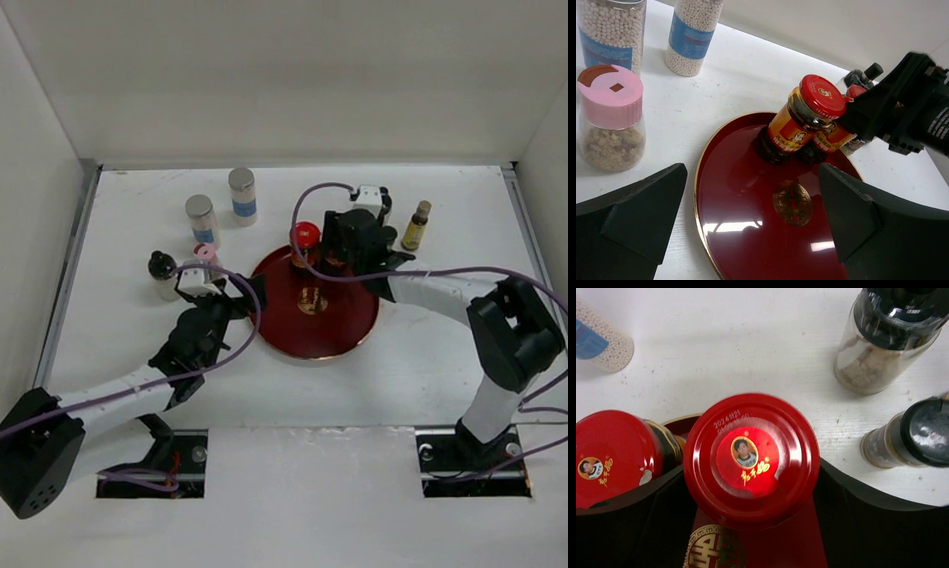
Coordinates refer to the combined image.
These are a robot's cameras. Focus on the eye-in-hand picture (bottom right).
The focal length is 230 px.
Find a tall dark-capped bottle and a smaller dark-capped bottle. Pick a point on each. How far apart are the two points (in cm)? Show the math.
Tall dark-capped bottle: pixel (891, 334), depth ≈ 14.8 cm
Smaller dark-capped bottle: pixel (911, 436), depth ≈ 13.1 cm
Offset in the image plane ≈ 6.6 cm
Depth offset = 14.8 - 13.1 = 1.7 cm
Straight-line distance = √(offset in the image plane² + depth offset²) = √(6.6² + 1.7²) = 6.8 cm
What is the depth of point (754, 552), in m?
0.23
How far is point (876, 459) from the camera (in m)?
0.20
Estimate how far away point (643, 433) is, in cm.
12.2
